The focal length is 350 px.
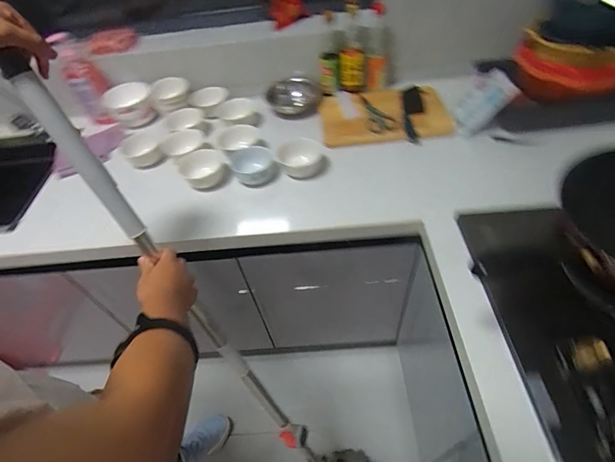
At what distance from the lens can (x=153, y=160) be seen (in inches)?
35.69

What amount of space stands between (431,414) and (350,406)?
271 mm

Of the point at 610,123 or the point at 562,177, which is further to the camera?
the point at 610,123

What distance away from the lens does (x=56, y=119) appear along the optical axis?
45.5 cm

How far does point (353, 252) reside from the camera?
110.2 cm

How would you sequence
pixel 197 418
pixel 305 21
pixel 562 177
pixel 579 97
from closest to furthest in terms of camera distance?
pixel 562 177, pixel 579 97, pixel 305 21, pixel 197 418

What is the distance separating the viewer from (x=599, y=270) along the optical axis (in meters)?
0.49

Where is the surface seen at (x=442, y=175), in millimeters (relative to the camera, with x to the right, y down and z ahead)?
(336, -138, 859)

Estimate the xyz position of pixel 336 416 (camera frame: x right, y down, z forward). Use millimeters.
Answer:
(102, 648, 1205)

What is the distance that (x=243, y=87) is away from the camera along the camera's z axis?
1.10 meters

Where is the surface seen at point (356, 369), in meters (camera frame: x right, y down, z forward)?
(0.183, 0.516, 1.292)

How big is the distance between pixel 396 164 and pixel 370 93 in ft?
0.81

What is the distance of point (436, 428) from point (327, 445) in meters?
0.36

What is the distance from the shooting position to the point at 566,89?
2.604 ft

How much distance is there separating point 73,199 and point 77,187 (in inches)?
1.49

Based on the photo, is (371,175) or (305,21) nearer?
(371,175)

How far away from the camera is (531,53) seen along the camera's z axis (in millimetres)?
773

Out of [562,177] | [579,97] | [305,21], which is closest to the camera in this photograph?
[562,177]

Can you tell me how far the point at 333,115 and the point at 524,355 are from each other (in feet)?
2.50

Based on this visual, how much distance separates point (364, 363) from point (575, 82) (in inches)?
41.42

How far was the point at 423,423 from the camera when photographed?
45.12 inches

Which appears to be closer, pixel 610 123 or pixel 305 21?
pixel 610 123

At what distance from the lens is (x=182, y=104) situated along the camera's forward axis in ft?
3.37
